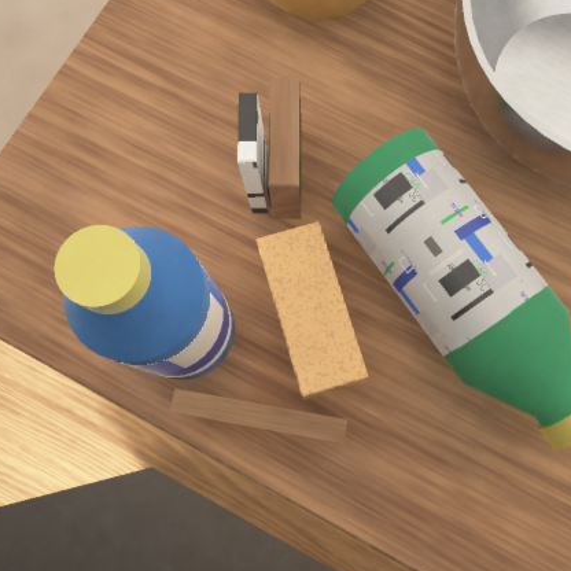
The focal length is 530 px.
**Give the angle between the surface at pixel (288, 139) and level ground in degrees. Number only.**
0

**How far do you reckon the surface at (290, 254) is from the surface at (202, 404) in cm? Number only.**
9.3

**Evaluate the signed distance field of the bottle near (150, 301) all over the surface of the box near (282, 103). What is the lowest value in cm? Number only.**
5.6

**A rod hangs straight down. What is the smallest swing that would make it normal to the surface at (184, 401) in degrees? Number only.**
0

